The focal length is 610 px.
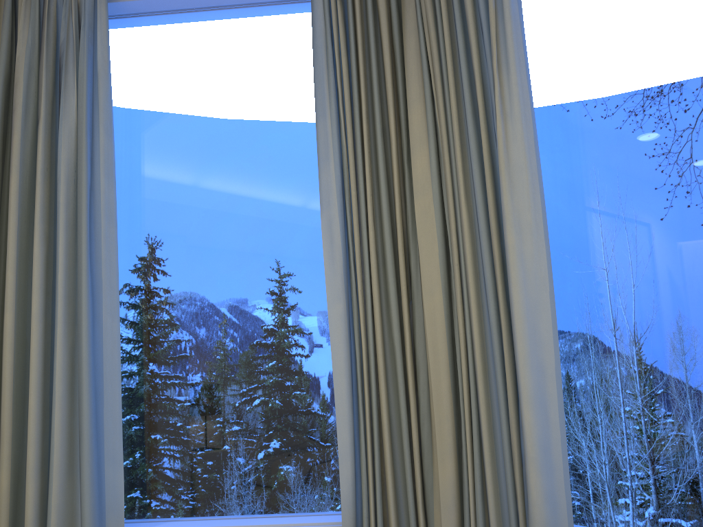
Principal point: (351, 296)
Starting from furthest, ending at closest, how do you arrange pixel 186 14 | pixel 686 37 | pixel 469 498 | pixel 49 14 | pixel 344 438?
pixel 186 14 > pixel 49 14 > pixel 344 438 > pixel 469 498 > pixel 686 37

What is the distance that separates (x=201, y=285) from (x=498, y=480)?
92 cm

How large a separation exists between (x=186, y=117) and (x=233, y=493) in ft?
3.46

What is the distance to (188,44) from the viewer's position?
178cm

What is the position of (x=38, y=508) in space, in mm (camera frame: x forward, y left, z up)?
(1466, 754, -513)

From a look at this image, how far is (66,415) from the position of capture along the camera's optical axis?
151cm

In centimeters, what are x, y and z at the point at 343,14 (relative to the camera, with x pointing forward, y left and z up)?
(163, 2, 76)

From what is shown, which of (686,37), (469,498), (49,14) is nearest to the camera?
(686,37)

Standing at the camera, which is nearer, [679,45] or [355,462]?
[679,45]

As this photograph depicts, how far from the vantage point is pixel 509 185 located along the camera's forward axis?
1316mm

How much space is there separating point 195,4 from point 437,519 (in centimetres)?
156

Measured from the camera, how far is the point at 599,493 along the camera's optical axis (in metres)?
1.27

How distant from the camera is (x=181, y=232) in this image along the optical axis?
5.58ft

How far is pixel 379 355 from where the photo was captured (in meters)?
1.50

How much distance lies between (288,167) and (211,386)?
64 centimetres

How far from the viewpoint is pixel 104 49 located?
1666 millimetres

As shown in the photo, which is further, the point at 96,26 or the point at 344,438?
the point at 96,26

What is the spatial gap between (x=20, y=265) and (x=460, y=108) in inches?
46.4

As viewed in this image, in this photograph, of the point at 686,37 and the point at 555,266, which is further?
the point at 555,266

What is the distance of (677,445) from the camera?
3.80 feet

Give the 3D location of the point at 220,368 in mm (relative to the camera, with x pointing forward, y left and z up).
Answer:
(1646, 356, -195)

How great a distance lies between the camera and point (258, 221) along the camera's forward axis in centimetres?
169

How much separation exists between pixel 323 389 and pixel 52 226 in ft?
2.72
